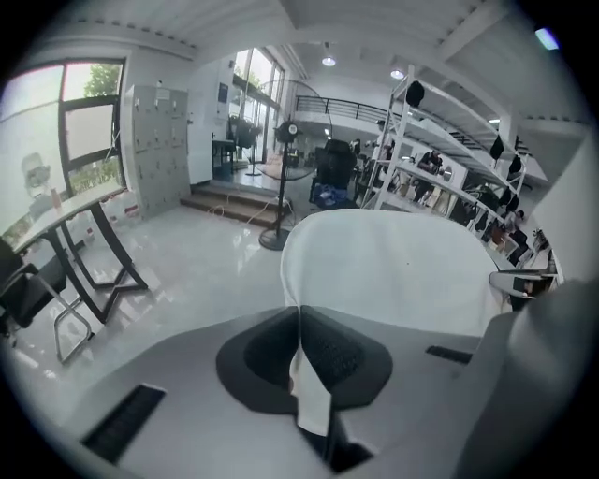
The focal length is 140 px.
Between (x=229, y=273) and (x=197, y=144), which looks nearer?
(x=229, y=273)

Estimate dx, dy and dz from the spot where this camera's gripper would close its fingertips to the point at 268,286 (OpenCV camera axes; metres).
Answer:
(-0.245, 0.367, 0.984)

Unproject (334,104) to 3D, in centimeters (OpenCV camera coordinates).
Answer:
(170.7, -602.1, 506.2)

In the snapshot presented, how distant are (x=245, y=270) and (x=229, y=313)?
416 millimetres

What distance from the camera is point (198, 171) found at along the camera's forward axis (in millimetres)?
2306

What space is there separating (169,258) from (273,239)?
112.6 cm

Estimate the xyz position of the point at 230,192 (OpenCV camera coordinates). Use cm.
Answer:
(-117.1, -74.7, 230.9)

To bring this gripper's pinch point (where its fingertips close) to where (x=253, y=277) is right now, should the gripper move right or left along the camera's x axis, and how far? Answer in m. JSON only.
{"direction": "left", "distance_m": 0.385}

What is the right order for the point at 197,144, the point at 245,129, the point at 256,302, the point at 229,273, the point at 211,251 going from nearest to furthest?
the point at 256,302
the point at 229,273
the point at 211,251
the point at 197,144
the point at 245,129

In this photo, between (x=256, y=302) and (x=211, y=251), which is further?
(x=211, y=251)

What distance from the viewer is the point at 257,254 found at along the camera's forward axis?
4.617 feet

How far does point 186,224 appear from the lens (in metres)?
1.66

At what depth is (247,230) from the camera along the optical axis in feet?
5.70

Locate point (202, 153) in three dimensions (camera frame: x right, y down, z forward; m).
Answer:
(-1.828, -1.562, 2.223)

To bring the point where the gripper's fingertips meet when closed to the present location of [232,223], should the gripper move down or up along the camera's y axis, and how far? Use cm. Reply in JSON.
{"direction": "up", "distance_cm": 21.2}

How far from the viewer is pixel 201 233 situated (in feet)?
5.12

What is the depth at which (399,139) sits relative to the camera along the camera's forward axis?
3.281ft

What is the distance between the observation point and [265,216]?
74.27 inches

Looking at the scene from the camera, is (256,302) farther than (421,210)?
No

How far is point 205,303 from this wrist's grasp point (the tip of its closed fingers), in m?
1.12

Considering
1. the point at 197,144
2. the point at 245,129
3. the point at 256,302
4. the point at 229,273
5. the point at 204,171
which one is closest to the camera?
the point at 256,302

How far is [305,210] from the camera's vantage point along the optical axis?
2.28 metres

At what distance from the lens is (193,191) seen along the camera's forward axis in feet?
7.77

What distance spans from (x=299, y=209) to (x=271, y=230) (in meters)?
0.78

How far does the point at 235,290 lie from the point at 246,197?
1.58m

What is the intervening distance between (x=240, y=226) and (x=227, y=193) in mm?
911

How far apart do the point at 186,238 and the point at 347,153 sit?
2324 millimetres
